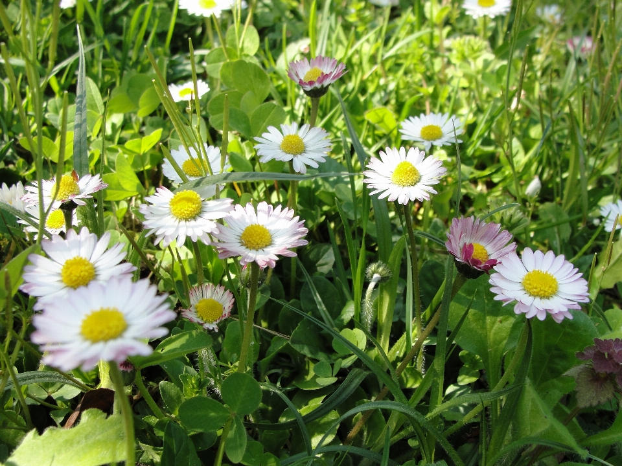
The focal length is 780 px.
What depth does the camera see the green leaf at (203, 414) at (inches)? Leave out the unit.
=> 6.4
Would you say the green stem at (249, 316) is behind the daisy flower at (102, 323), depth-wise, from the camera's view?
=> Yes.
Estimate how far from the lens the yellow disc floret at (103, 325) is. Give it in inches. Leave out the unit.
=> 5.1
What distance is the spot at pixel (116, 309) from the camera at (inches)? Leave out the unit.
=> 5.3
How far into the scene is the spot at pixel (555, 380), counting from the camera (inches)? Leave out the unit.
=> 7.4
